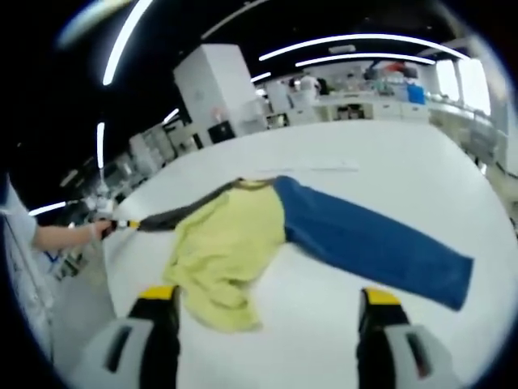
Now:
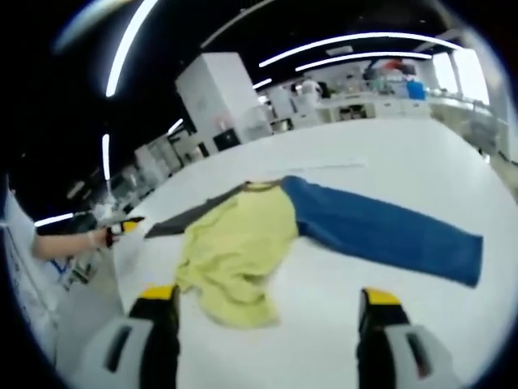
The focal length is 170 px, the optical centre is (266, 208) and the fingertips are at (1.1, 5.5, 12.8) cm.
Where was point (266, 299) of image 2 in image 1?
[249, 304]
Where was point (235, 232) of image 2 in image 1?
[223, 233]
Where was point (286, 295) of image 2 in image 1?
[269, 300]
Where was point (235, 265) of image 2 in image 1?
[221, 267]
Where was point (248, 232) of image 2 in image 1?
[237, 234]
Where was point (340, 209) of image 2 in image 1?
[330, 216]
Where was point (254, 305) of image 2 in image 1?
[237, 310]
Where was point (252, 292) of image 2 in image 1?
[236, 296]
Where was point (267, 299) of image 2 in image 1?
[250, 304]
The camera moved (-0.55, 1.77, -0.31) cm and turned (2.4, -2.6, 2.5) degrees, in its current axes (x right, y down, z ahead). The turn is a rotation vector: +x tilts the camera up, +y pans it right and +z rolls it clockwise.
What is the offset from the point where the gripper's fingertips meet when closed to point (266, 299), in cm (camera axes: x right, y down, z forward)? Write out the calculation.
Match in image 1: (249, 304)
Lens distortion: too large to triangulate
Depth by eye ≈ 18.6 cm
Right of the camera ≈ 0.0 cm
Down from the camera ≈ 11.1 cm
From the fingertips = (right, down, depth) − fingertips = (0.0, 11.1, 18.6) − (1.1, 5.5, 12.8) = (-1.1, 5.6, 5.8) cm
Between the fingers? no
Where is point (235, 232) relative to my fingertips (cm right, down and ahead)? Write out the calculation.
Match in image 1: (223, 233)
Lens distortion: small
With the camera's turn undone = (223, 233) rotated by (-2.4, 2.6, -2.5) degrees = (232, 242)
Parallax in y = 242 − 232 = 10 px
Pixels from centre = 242 − 208 = 34 px
Depth = (focal length × move down − pixels from centre × move ahead) / parallax = (170 × 1.77 − 34 × (-0.31)) / 10 = (300.9 − (-10.54)) / 10 = 311.44 / 10 = 31.1 cm
Right of the camera ≈ -5.8 cm
Down from the camera ≈ 4.6 cm
From the fingertips = (right, down, depth) − fingertips = (-5.8, 4.6, 31.1) − (1.1, 5.5, 12.8) = (-6.9, -0.9, 18.3) cm
Between the fingers? no
